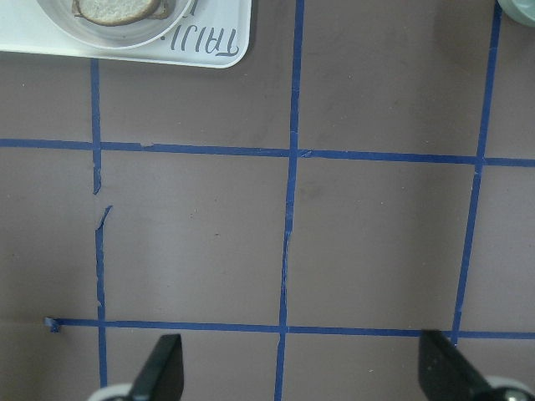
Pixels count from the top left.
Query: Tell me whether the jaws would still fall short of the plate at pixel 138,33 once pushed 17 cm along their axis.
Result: yes
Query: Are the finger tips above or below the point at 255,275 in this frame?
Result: below
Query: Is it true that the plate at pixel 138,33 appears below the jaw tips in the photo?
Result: no
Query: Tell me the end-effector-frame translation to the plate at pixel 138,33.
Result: left 16.7 cm / up 22.0 cm / forward 32.3 cm
